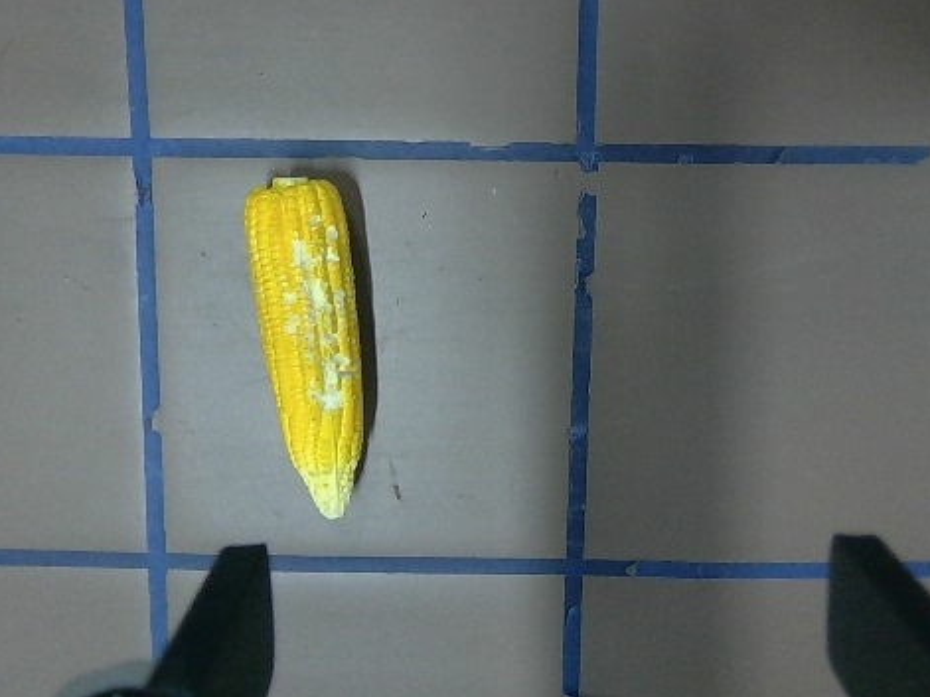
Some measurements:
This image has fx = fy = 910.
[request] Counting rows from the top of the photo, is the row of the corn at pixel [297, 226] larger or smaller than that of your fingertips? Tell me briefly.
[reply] The row number is smaller for the corn at pixel [297, 226].
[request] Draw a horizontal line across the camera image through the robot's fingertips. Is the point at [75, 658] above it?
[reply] No.
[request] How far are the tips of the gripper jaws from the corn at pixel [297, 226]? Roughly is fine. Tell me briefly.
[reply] I estimate 326 mm.
